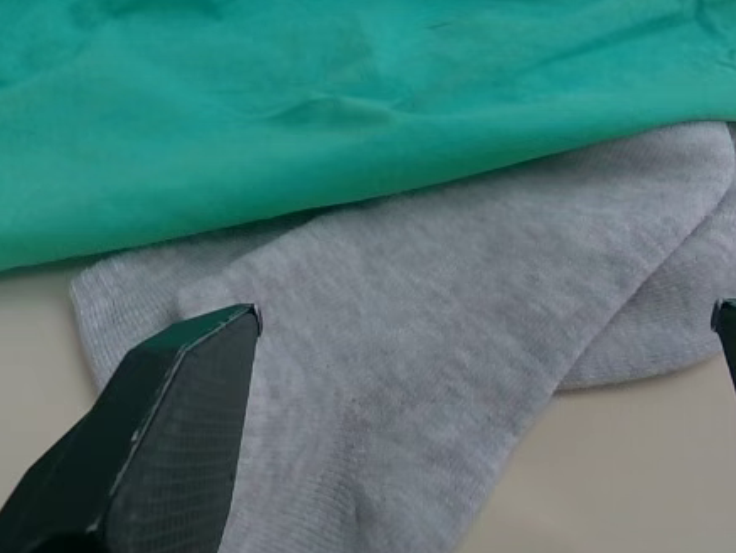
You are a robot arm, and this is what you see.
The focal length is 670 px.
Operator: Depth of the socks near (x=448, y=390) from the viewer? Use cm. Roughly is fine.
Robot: 15 cm
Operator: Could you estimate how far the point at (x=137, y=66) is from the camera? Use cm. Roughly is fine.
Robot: 24 cm
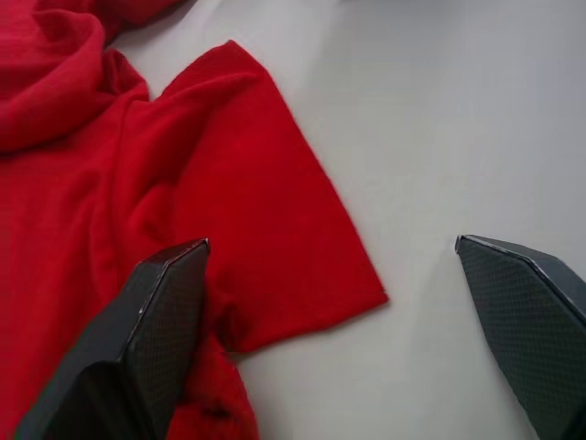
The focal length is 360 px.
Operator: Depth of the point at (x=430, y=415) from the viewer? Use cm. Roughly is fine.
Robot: 8 cm
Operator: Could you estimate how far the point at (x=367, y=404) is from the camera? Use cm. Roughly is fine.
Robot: 9 cm
